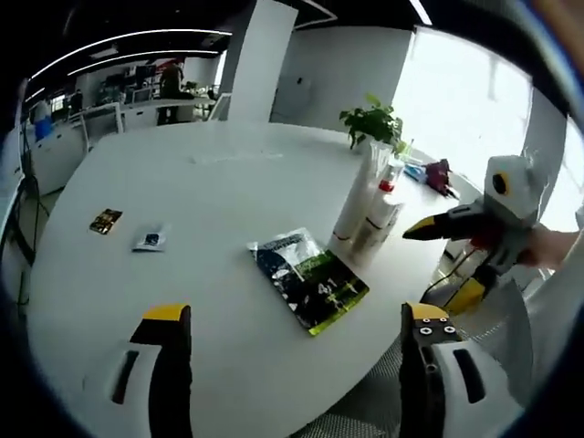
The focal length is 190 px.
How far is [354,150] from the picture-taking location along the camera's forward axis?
3.298ft

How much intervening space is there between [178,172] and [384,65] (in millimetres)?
2875

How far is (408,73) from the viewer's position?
5.499 feet

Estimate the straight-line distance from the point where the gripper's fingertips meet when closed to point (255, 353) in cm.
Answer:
10.5

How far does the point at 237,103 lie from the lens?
2.355 m

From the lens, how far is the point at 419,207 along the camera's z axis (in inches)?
24.30

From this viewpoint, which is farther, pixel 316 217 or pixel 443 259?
pixel 443 259

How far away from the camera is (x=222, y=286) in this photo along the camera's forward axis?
0.218 m

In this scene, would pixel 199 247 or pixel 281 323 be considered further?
pixel 199 247

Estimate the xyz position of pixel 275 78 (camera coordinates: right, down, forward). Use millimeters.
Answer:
(-325, -2167, 2409)

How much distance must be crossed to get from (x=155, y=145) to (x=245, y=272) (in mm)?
617

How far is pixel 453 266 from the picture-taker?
1697mm

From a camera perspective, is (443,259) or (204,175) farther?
(443,259)

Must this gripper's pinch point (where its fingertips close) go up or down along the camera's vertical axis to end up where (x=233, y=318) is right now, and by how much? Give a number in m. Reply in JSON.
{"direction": "down", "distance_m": 0.062}

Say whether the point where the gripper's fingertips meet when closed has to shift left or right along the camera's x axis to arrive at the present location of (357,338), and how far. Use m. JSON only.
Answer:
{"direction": "right", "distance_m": 0.079}

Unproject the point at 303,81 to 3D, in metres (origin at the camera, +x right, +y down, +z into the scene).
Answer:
(0.125, -2.359, 2.714)

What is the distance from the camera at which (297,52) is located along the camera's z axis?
265.6 cm

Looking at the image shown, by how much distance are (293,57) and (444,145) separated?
3075 millimetres

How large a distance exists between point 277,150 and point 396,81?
7.790ft

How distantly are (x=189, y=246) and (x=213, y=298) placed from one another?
9.4 centimetres

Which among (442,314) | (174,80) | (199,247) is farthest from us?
(174,80)

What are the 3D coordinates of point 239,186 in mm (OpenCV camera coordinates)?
(-126, -72, 415)

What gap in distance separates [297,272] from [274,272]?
32 millimetres

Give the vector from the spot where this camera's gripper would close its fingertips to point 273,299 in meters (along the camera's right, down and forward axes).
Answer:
(-0.026, 0.049, 0.099)

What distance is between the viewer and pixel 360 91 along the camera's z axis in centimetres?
222.3

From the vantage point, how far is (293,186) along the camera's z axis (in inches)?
18.68

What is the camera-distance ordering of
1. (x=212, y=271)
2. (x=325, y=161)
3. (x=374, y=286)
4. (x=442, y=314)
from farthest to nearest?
(x=325, y=161) > (x=374, y=286) > (x=212, y=271) > (x=442, y=314)
